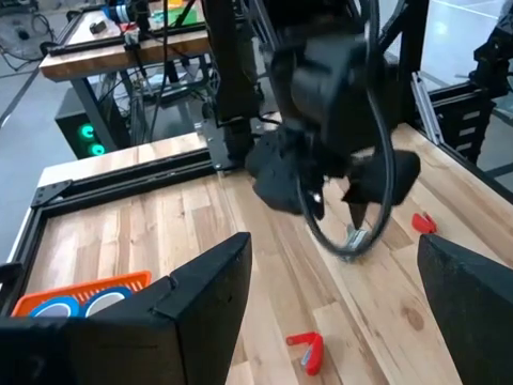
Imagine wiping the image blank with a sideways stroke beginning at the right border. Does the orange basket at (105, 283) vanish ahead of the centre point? no
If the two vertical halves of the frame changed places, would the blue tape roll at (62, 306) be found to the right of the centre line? yes
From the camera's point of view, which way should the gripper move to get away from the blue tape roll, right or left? right
